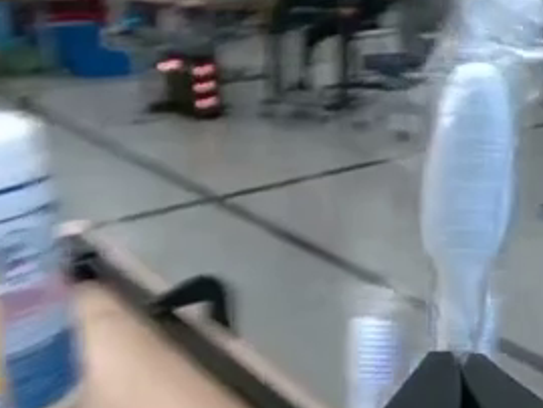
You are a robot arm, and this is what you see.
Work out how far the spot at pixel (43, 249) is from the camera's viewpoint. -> Somewhere near 0.469 metres.
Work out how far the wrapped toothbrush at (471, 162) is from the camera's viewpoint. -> Somewhere near 0.103 metres.
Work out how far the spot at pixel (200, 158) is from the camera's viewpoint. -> Somewhere near 4.165 metres.
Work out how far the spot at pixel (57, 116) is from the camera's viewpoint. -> Somewhere near 5.159 metres.
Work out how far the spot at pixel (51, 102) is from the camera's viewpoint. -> Somewhere near 5.589 metres.
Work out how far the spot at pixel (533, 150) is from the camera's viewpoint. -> Somewhere near 4.178 metres.
